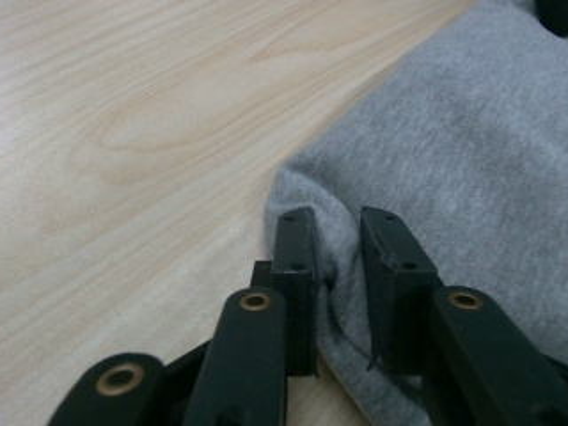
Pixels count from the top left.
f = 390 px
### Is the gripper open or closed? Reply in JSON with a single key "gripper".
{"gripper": "closed"}

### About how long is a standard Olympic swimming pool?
50 metres

### camera to the point at column 281, row 297 longer than camera to the point at column 338, row 219? Return JSON.
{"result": false}

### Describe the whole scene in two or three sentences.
A piece of soft grey fabric lies on a pale surface with a wood-grain pattern. Two black gripper fingers reach in from the bottom and hold a fold at its edge. A small part of something black shows in the top right corner.

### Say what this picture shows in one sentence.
A black two-fingered gripper is pinching the edge of a piece of grey fabric on a light wood-grain surface.

### Compute the depth of the point at column 357, row 350 in camera coordinates. I need it in millimetres. Return JSON.
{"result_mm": 85}

### How much distance separates the camera from the grey cloth seen at column 504, row 160? I need it in millimetres. Return JSON.
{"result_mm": 125}

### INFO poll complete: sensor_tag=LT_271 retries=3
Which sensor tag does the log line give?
The sensor tag is LT_271.

### How far do you reckon the grey cloth seen at column 504, row 160 is from the point at column 338, row 219? I need it in millimetres. Return JSON.
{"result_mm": 67}

